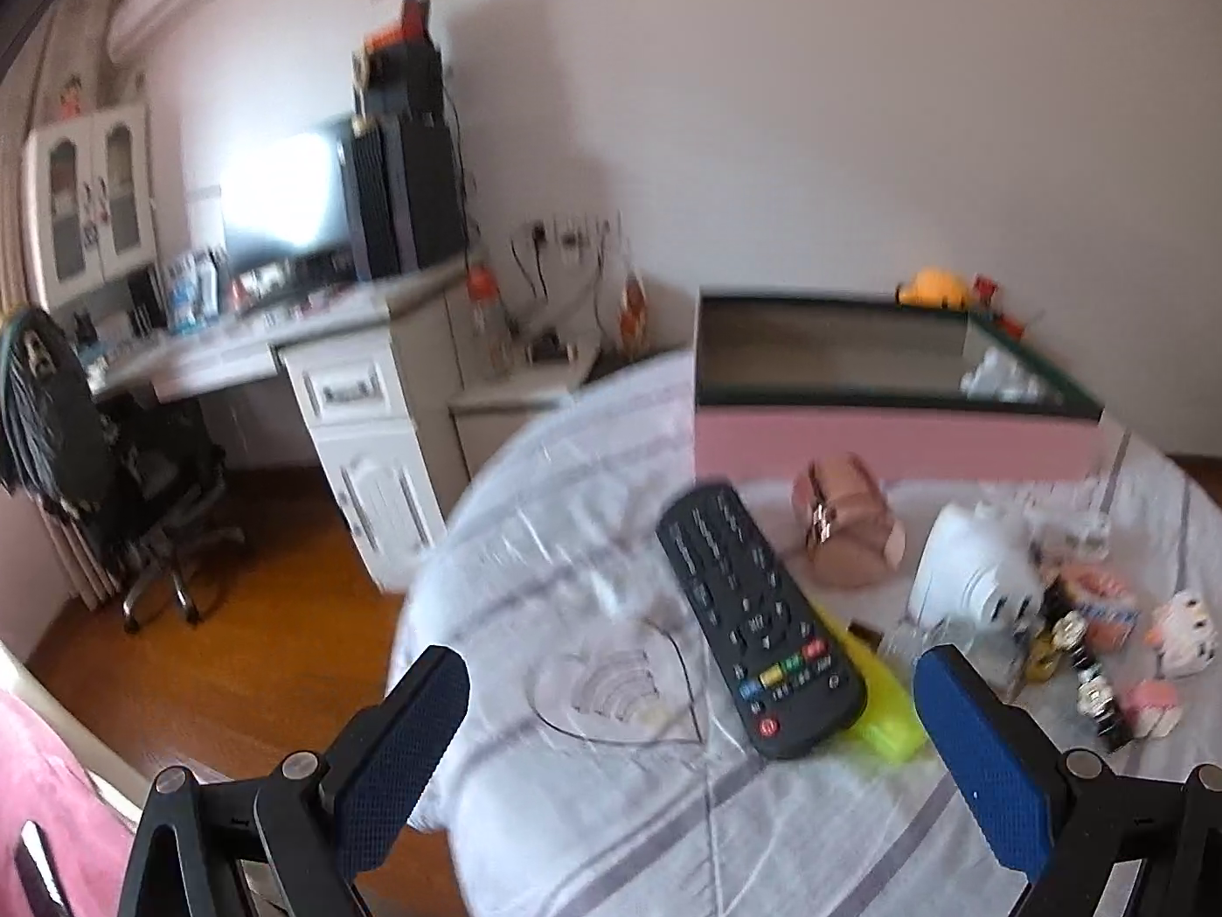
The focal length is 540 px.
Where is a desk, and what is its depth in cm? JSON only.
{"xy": [263, 348], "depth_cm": 83.3}
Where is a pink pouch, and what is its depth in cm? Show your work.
Pixel: (844, 523)
Endpoints: (804, 528), (895, 515)
Apparent size = sqrt((895 - 804)**2 + (528 - 515)**2) = 92 px
Actual size ~ 4.1 cm
Distance = focal length * actual size / apparent size = 540 * 4.1 / 92 = 24.1 cm
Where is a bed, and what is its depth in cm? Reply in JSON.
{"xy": [700, 864], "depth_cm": 13.6}
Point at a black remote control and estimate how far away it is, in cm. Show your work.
Pixel: (757, 619)
Endpoints: (708, 647), (800, 589)
Apparent size = sqrt((800 - 708)**2 + (647 - 589)**2) = 109 px
Actual size ~ 4.2 cm
Distance = focal length * actual size / apparent size = 540 * 4.2 / 109 = 20.8 cm
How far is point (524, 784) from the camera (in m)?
0.162
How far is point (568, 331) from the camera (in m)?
1.380
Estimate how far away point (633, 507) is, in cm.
29.1
